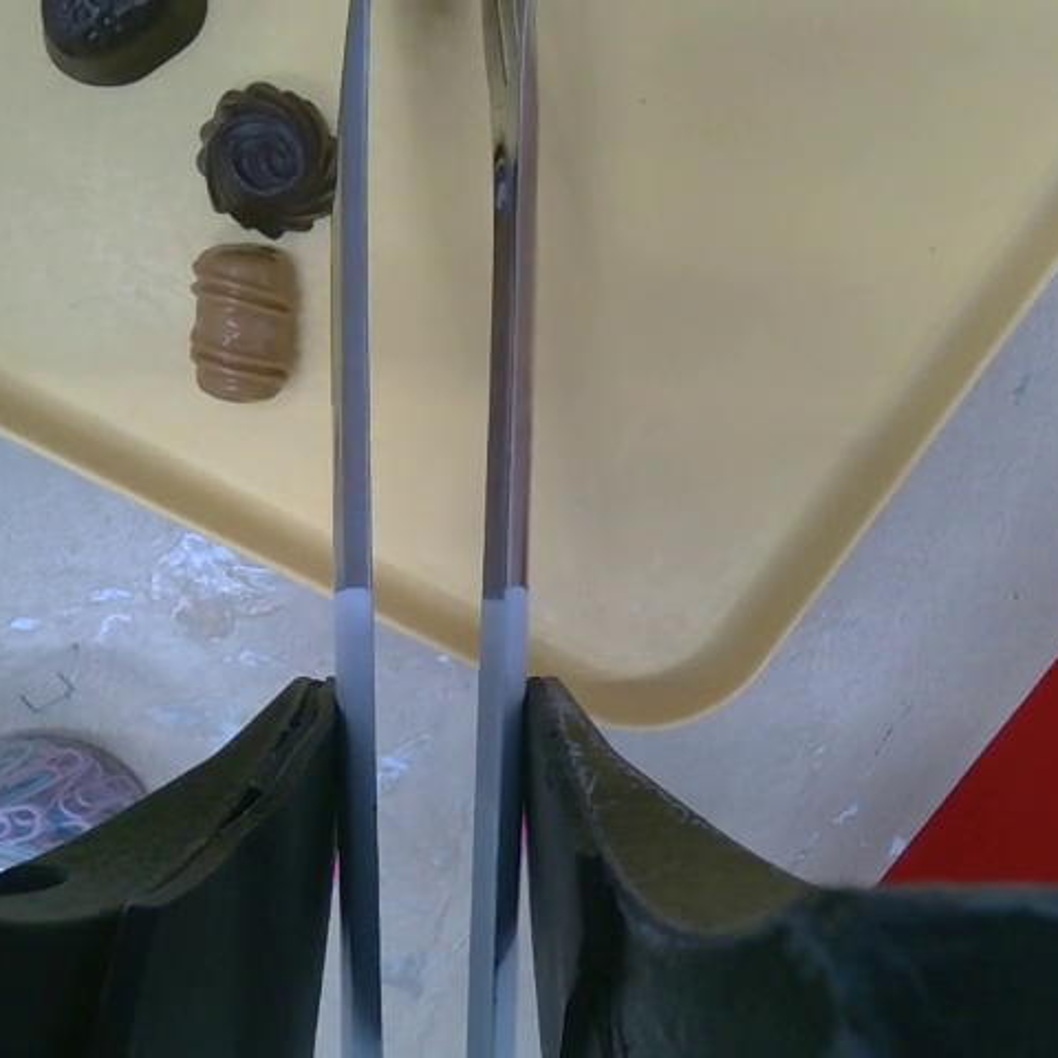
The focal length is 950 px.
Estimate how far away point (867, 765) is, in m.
0.27
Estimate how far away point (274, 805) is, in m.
0.09
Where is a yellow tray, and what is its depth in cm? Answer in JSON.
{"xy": [836, 166], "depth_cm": 20.7}
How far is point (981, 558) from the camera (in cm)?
24.8
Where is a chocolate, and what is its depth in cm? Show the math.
Pixel: (272, 148)
Opposite edges: (267, 84), (267, 234)
Apparent size = 234 − 84 = 150 px
Real size ≈ 2.8 cm
Depth = focal length × real size / apparent size = 950 × 2.8 / 150 = 17.7 cm
